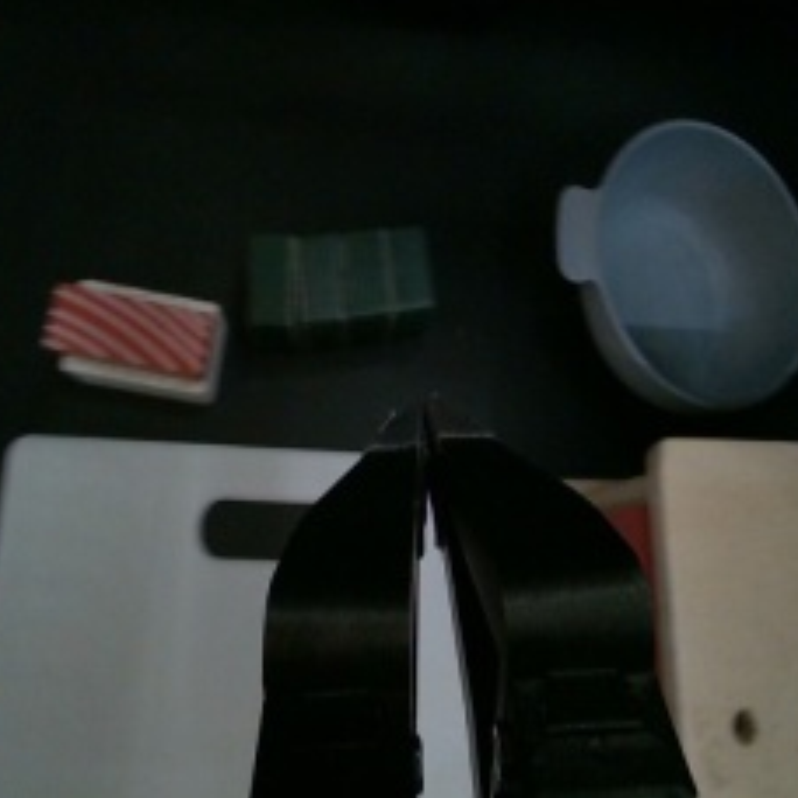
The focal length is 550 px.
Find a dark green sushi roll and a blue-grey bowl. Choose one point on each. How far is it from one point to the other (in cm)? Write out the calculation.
Dark green sushi roll: pixel (334, 281), depth ≈ 28.9 cm
Blue-grey bowl: pixel (694, 253), depth ≈ 33.9 cm
Offset across the image ≈ 22.0 cm
Depth offset = 33.9 − 28.9 = 5.0 cm
Total distance = √(offset across the image² + depth offset²) = √(22.0² + 5.0²) = 22.6 cm
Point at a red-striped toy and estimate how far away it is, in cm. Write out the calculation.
Location: (134, 337)
Opposite edges: (47, 322), (222, 357)
Size in pixels = √((222 − 47)² + (357 − 322)²) = 178 px
Physical size ≈ 9.0 cm
Distance from the camera = focal length × physical size / size in pixels = 550 × 9.0 / 178 = 27.8 cm
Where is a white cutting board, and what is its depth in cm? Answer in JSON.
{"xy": [145, 596], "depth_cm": 27.6}
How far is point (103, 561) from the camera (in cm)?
27.8
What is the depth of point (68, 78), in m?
0.336
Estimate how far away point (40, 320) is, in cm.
30.2
